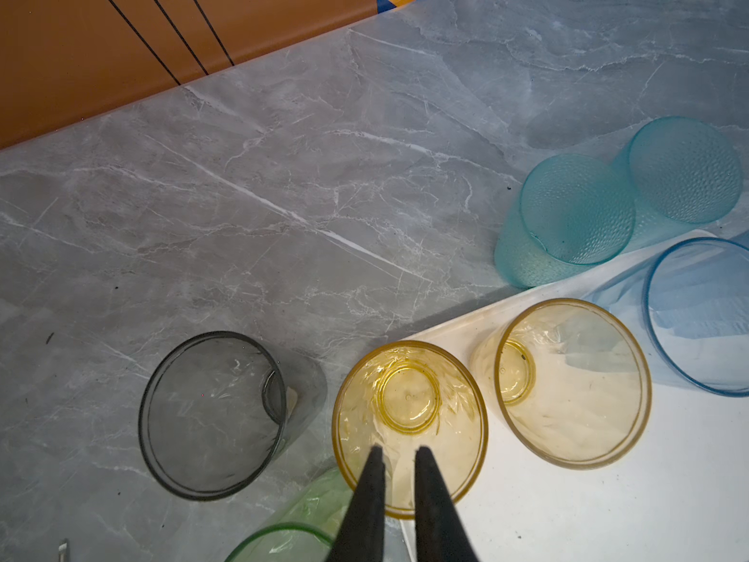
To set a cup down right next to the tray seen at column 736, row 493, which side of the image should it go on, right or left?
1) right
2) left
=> 1
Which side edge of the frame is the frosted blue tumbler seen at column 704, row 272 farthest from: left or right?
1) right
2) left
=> 2
